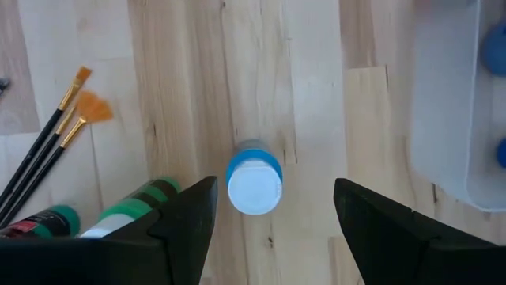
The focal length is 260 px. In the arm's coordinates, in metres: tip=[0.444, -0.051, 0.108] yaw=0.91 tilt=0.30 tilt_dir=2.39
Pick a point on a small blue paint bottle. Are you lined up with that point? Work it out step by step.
Small blue paint bottle: pixel (254, 169)
Going straight down, the gripper lands at: (272, 178)
Error right in the picture ~ -0.009 m
Error up in the picture ~ 0.005 m
Picture right, in the arm's axes = (cos(yaw), sin(yaw)) = (cos(0.91), sin(0.91)) = (0.614, 0.790)
Picture up, in the arm's axes = (-sin(yaw), cos(yaw)) = (-0.790, 0.614)
Move = error right * picture right + error up * picture up = -0.009 * (0.614, 0.790) + 0.005 * (-0.790, 0.614) = (-0.009, -0.004) m
New position = tip + move = (0.444, -0.051) + (-0.009, -0.004) = (0.435, -0.055) m
Distance to move = sqrt((-0.009)**2 + (-0.004)**2) = 0.010 m
Lined up (within 0.02 m)? 0.010 < 0.02, so yes
